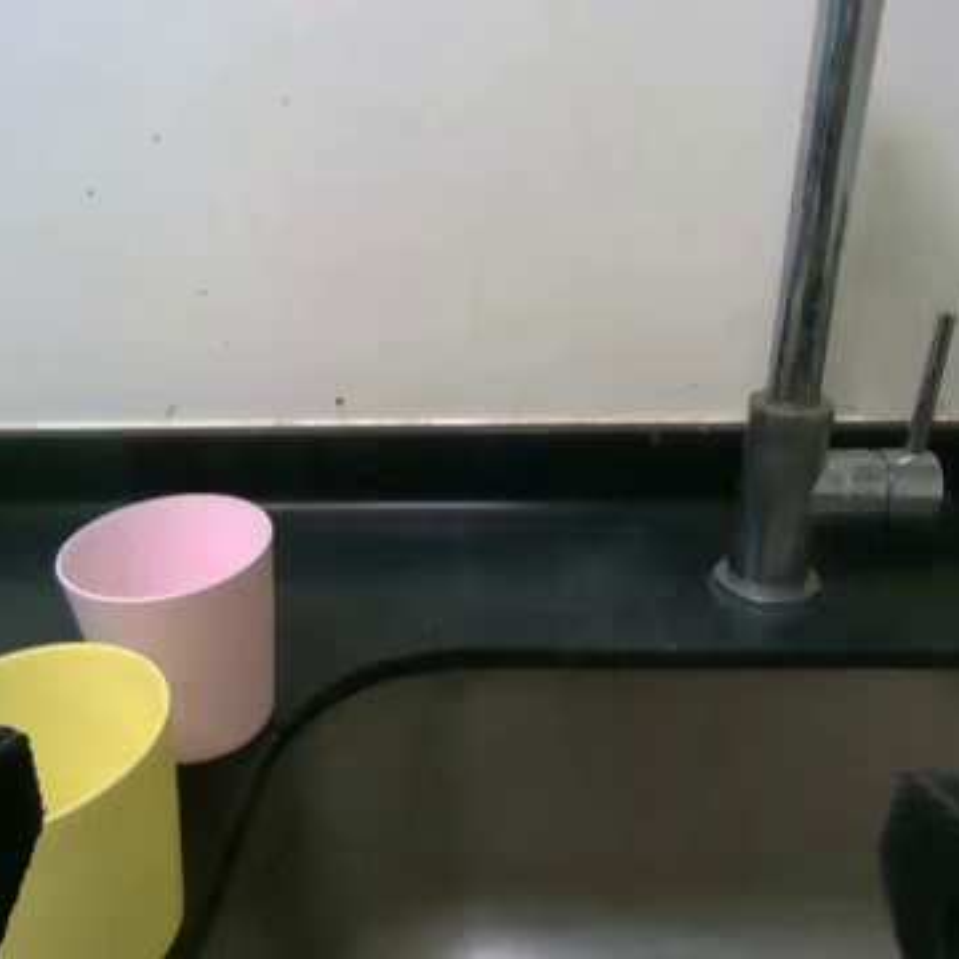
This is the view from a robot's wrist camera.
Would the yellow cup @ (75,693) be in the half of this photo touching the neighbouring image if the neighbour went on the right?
no

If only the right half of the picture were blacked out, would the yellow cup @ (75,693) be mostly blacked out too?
no

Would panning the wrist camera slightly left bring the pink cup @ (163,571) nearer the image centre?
yes

